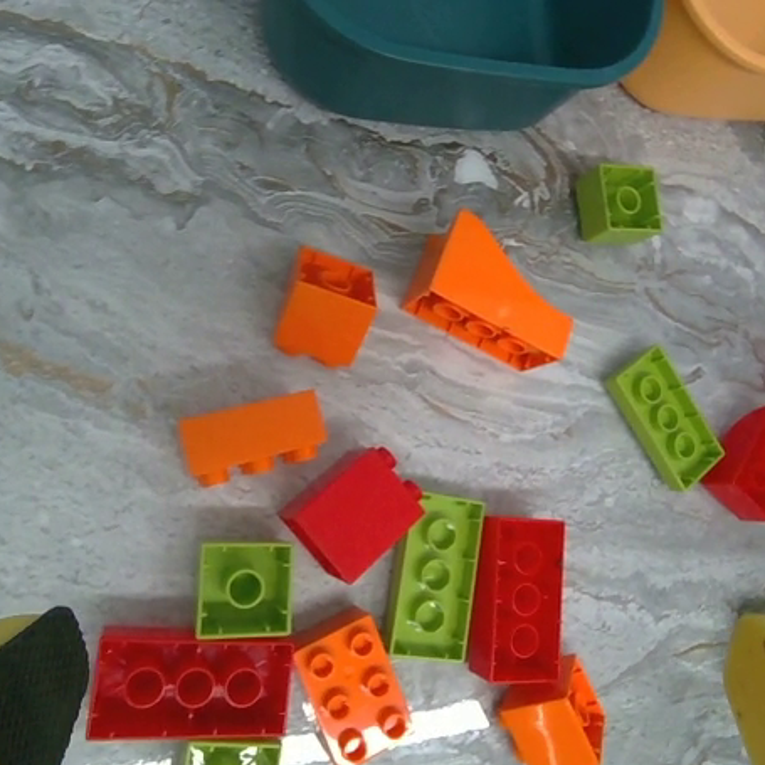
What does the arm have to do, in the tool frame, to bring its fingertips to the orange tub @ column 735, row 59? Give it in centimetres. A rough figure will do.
right 14, up 8, forward 25
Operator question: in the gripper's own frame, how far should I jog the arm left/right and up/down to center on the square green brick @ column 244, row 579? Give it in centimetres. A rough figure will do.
left 5, down 8
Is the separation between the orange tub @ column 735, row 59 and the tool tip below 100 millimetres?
no
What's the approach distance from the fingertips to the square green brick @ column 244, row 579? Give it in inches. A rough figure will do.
4
